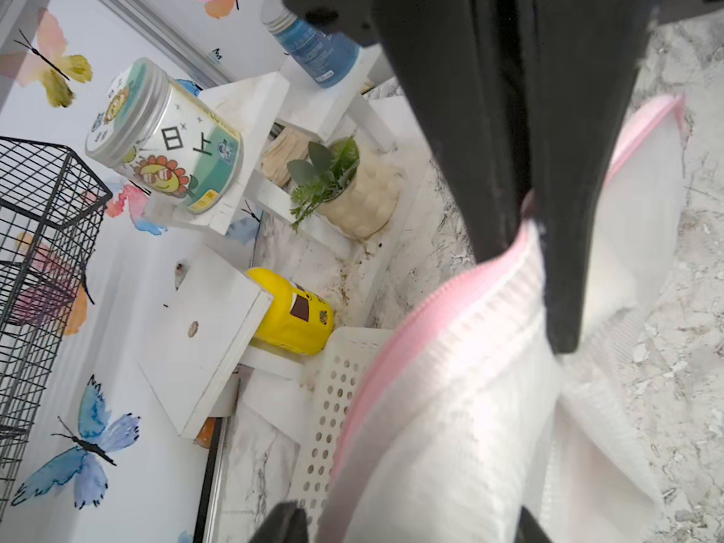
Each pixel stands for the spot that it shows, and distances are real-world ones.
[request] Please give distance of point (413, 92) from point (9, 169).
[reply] 586 millimeters
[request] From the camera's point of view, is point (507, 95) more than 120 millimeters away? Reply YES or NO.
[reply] NO
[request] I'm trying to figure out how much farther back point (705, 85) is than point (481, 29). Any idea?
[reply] 321 millimeters
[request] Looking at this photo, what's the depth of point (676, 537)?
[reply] 282 millimeters
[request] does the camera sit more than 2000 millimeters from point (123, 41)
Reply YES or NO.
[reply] NO
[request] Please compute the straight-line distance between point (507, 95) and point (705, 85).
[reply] 463 millimeters
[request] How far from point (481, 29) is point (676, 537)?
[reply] 366 millimeters
